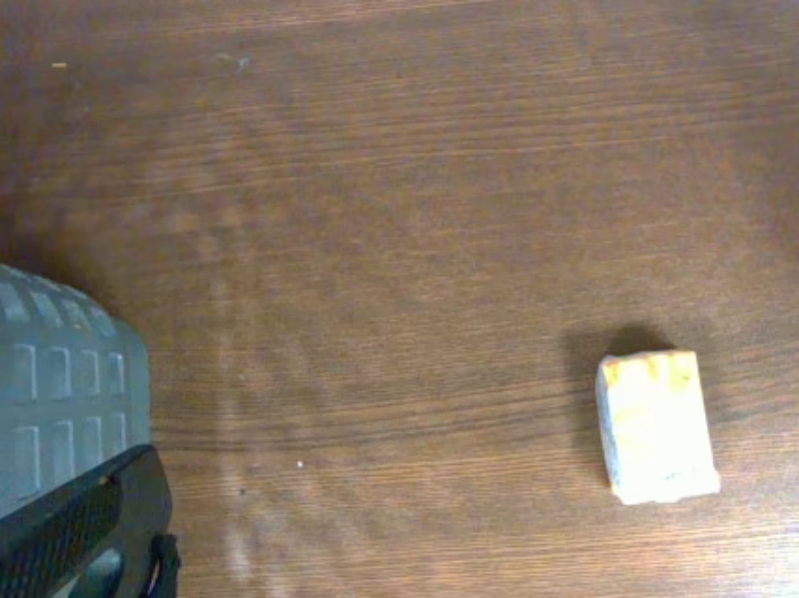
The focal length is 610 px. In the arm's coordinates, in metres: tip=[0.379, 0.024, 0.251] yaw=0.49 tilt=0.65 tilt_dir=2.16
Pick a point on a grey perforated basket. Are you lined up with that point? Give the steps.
Grey perforated basket: at (12, 367)
Where the gripper would land, going straight down: (509, 407)
Gap right in the picture ~ -0.195 m
Gap up in the picture ~ 0.018 m
Picture right, in the arm's axes = (cos(yaw), sin(yaw)) = (cos(0.49), sin(0.49)) = (0.882, 0.471)
Picture up, in the arm's axes = (-sin(yaw), cos(yaw)) = (-0.471, 0.882)
Move = gap right * picture right + gap up * picture up = -0.195 * (0.882, 0.471) + 0.018 * (-0.471, 0.882) = (-0.180, -0.076) m
Goal = tip + move = (0.379, 0.024) + (-0.180, -0.076) = (0.199, -0.052) m
Distance to move = sqrt((-0.180)**2 + (-0.076)**2) = 0.195 m
Lined up (within 0.02 m)? 0.195 >= 0.02, so no
